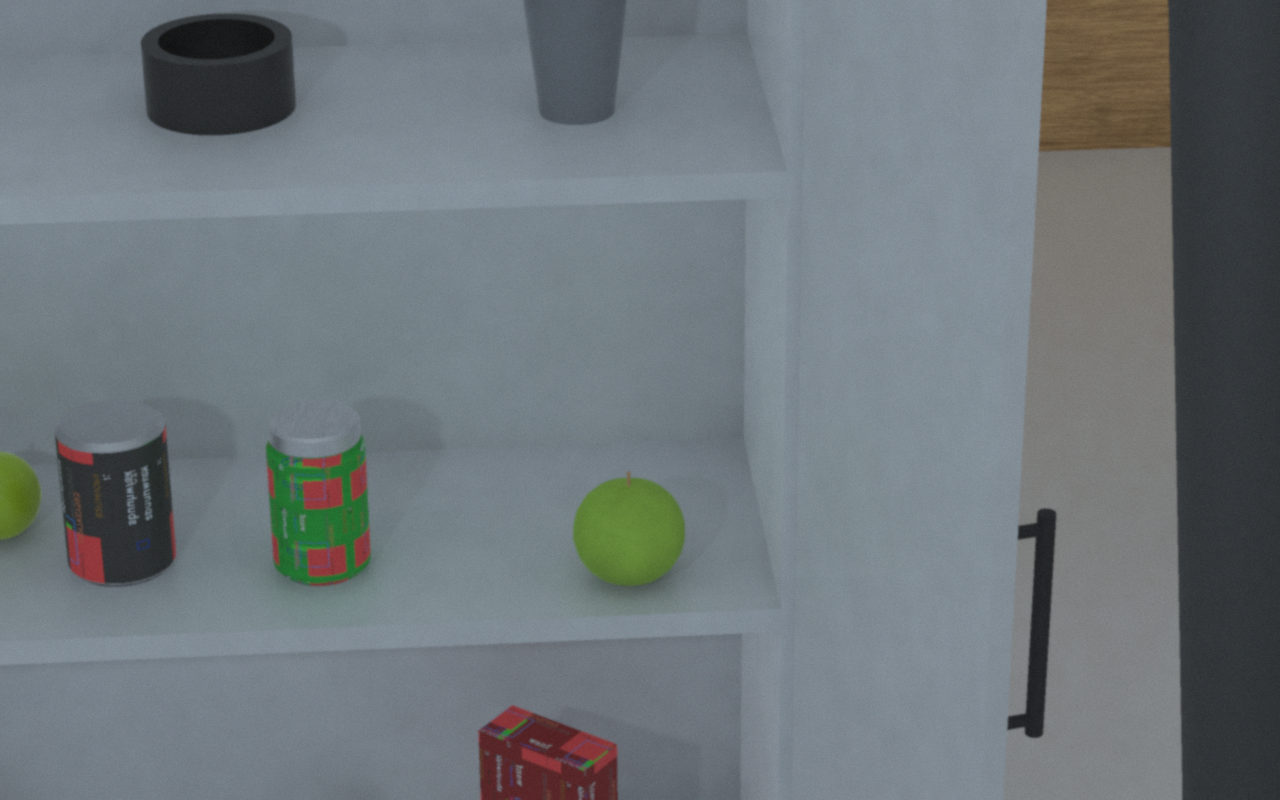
Operator: Give the depth of the spot at pixel x=606, y=607 relative to the camera.
(A) 21.32 m (B) 2.11 m (C) 9.86 m (D) 4.56 m
Robot: B
Operator: How far off is the spot at pixel x=356, y=317 from whoever took this picture?
(A) 2.26 m (B) 4.39 m
Robot: A
Operator: Estimate depth: the spot at pixel x=1191, y=175.
(A) 0.47 m (B) 0.24 m (C) 0.12 m (D) 0.94 m
Robot: A
